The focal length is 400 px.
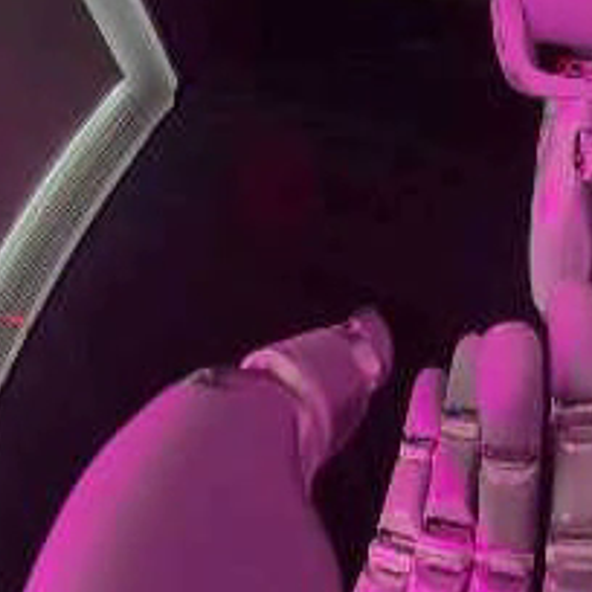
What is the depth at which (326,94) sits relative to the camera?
4.289 ft

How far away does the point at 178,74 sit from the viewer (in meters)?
1.632

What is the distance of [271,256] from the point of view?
976 millimetres

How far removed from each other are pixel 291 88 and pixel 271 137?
0.240m

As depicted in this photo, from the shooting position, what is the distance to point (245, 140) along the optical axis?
1269 millimetres

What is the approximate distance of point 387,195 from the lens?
1000mm

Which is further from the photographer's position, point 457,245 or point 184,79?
point 184,79

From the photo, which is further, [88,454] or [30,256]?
[30,256]

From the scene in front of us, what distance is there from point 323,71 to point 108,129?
764 millimetres

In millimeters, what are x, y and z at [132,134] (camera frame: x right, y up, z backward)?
(-601, 513, -1448)

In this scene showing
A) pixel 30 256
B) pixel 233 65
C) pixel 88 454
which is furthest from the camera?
pixel 233 65

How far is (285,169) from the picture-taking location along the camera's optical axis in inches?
44.97

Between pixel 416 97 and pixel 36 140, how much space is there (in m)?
1.188

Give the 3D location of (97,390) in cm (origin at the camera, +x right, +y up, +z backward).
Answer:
(-48.2, -15.7, -89.1)

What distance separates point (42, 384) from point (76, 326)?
158mm

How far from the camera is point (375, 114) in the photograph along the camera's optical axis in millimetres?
1193

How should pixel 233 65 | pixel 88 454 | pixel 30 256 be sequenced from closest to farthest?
1. pixel 88 454
2. pixel 30 256
3. pixel 233 65

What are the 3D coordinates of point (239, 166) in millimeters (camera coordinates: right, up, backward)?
(-165, 313, -1201)

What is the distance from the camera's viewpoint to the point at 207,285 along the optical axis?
976 mm

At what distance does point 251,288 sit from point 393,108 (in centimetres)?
65.0

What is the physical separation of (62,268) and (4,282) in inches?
7.56

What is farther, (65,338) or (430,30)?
(430,30)

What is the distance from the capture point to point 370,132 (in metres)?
1.152
